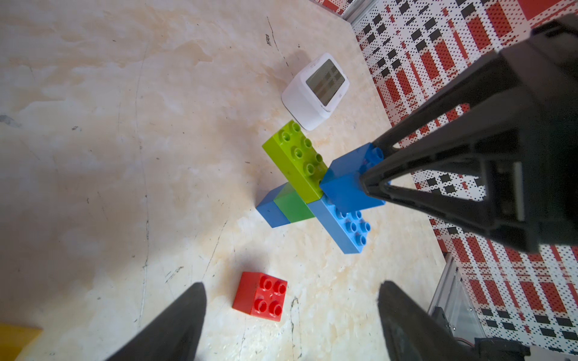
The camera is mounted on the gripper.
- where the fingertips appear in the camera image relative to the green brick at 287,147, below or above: below
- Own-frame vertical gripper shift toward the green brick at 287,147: up
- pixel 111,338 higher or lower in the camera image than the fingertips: lower
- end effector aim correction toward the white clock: right 3.4 cm / up 5.8 cm
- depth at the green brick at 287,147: 16.5 cm
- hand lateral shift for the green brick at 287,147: left 0.3 cm
